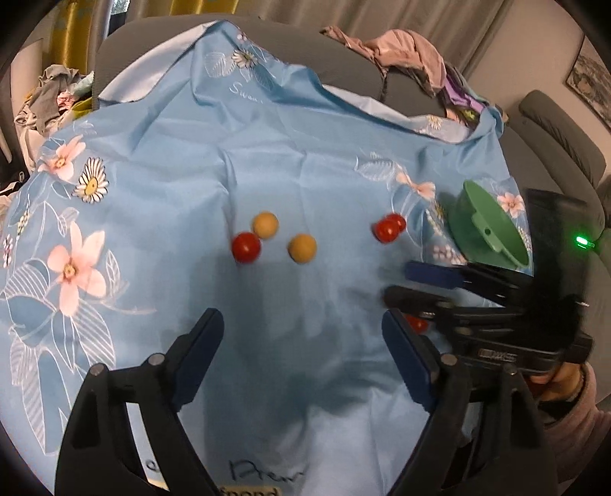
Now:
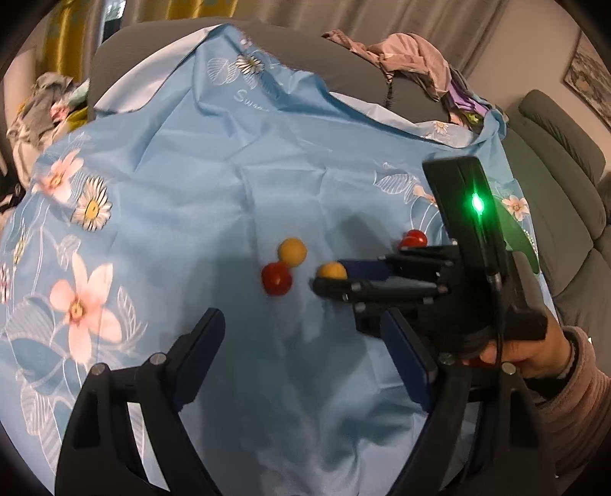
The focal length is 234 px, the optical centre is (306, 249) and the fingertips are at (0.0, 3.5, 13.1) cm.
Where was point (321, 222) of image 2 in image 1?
[299, 202]
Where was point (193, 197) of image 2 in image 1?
[181, 175]
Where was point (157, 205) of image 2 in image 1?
[149, 182]
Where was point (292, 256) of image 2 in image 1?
[264, 228]
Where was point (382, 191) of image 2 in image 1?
[364, 177]
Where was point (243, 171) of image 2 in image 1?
[227, 153]
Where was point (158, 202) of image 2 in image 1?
[150, 179]
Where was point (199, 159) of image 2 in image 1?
[190, 143]
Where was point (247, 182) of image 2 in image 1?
[230, 162]
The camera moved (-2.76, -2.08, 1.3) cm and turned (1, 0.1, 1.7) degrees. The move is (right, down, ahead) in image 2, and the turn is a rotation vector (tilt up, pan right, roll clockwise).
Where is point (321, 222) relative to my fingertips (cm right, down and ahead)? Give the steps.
Same point in image 1: (299, 202)
Lens distortion: small
Corrected for the turn = (299, 202) rotated by (-1, -0.1, -1.7) degrees = (297, 206)
Shift in x = 297 − 321 = -24 px
Pixels from centre = 297 − 306 = -9 px
Depth = (focal length × move right − pixels from centre × move ahead) ÷ shift = (234 × (-2.76) − (-9) × 1.3) ÷ (-24) = (-645.84 − (-11.7)) ÷ (-24) = -634.14 ÷ (-24) = 26.4 cm
Right of the camera = (x − centre x) × depth ÷ focal length = (321 − 306) × 26.4 ÷ 234 = 1.7 cm
Down from the camera = (y − centre y) × depth ÷ focal length = (222 − 249) × 26.4 ÷ 234 = -3.0 cm
From the fingertips = (right, down, depth) − fingertips = (1.7, -3.0, 26.4) − (0.0, 3.5, 13.1) = (1.7, -6.5, 13.3) cm
Between the fingers? no
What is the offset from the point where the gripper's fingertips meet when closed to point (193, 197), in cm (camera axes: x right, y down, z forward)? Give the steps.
Same point in image 1: (181, 175)
Lens distortion: too large to triangulate
Estimated depth ≈ 19.1 cm
Right of the camera ≈ -10.2 cm
Down from the camera ≈ -4.7 cm
From the fingertips = (right, down, depth) − fingertips = (-10.2, -4.7, 19.1) − (0.0, 3.5, 13.1) = (-10.2, -8.2, 6.0) cm
Between the fingers? no
